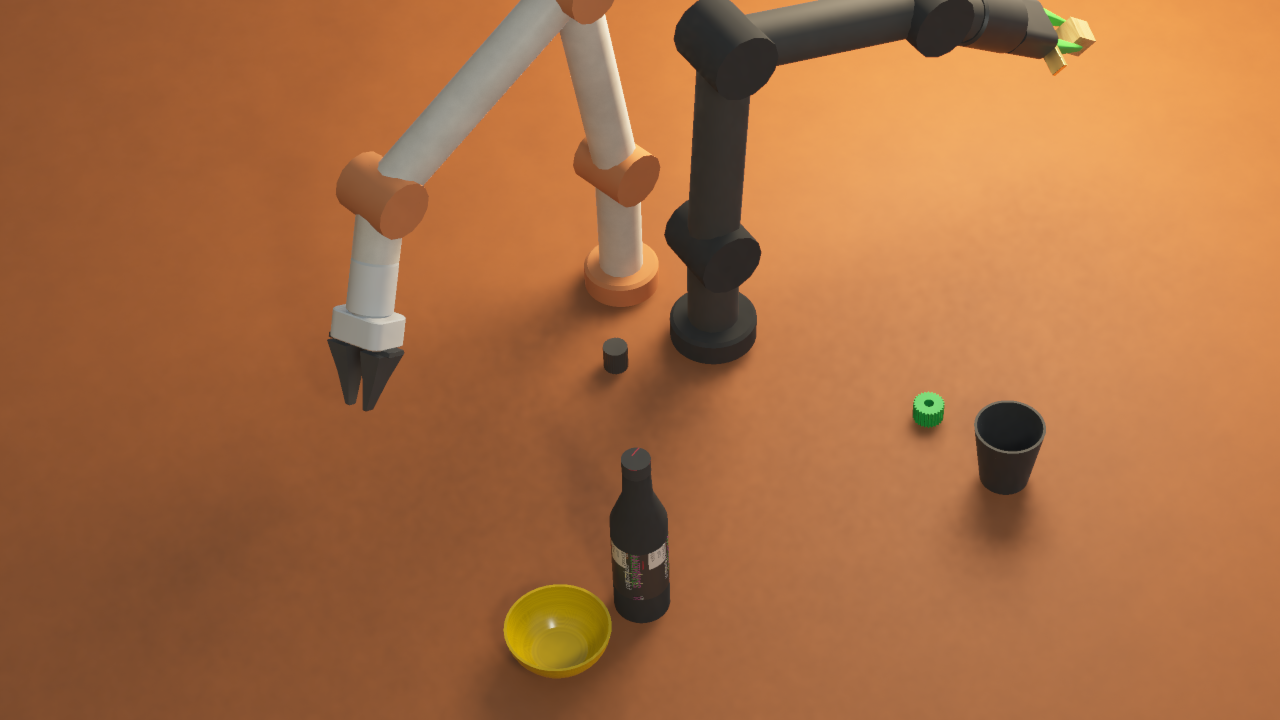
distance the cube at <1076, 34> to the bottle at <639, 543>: 0.85 meters
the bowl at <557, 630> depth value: 2.54 meters
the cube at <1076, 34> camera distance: 2.81 meters
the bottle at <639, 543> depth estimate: 2.45 meters
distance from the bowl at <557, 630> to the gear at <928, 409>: 0.50 meters
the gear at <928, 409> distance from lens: 2.71 meters
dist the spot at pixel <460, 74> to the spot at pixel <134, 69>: 0.83 meters
